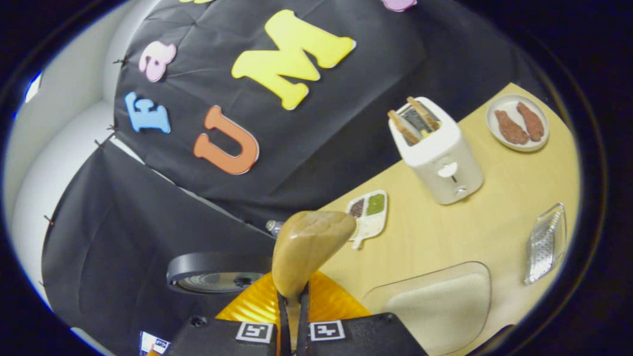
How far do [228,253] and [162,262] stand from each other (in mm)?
1089

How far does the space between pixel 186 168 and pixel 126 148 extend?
540 mm

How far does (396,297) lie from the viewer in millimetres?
312

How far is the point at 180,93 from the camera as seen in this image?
614 millimetres

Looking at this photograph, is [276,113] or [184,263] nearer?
[184,263]

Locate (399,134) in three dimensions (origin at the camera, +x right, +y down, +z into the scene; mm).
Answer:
(191, -113, 406)

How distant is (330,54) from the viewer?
498 mm

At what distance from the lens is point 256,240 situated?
3.204ft

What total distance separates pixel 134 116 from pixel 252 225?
1024mm

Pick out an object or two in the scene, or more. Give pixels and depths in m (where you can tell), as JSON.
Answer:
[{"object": "wire chopstick holder", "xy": [545, 243]}, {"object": "divided grain tray", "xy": [367, 213], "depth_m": 0.565}, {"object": "spoon", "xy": [309, 246], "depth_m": 0.084}, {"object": "white toaster", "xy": [437, 149], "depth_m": 0.290}, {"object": "wooden table", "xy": [482, 218]}, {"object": "cooker lid", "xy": [219, 276]}]

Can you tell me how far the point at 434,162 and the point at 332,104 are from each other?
425 mm

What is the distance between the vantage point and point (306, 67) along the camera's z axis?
0.543 metres

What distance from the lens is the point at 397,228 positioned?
0.455 metres

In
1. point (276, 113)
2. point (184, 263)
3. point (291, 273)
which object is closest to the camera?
point (291, 273)

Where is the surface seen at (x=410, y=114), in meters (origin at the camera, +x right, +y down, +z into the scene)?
(0.235, -0.179, 0.420)

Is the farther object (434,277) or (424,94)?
(424,94)

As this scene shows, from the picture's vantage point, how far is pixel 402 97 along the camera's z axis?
0.539 m

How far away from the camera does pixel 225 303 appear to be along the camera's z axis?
3.057 feet
